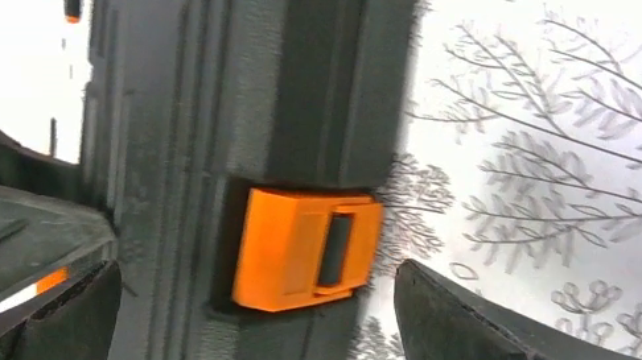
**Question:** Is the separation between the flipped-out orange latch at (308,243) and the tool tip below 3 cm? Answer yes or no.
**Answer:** Yes.

